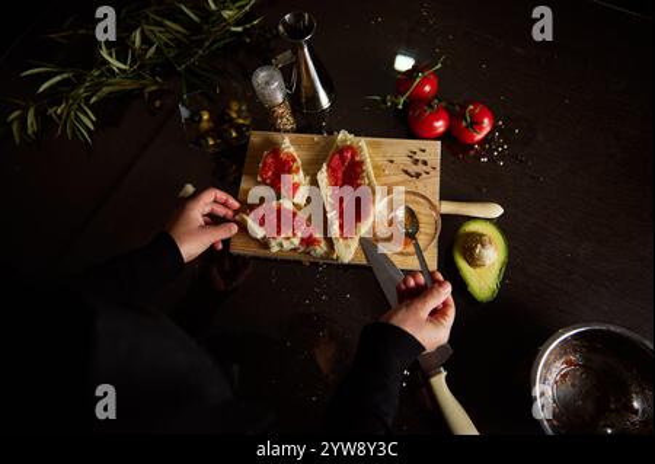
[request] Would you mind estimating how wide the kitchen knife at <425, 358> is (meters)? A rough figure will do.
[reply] I'd estimate 0.04 m.
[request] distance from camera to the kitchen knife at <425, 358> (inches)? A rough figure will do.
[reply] Estimated at 31 in.
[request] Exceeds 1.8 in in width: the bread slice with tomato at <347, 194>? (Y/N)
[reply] Y
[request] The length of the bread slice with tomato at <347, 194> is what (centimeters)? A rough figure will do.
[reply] About 18 cm.
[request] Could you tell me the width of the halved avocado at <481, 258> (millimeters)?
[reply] My estimate is 67 mm.
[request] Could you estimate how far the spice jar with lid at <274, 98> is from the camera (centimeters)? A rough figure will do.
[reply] It's 90 cm away.
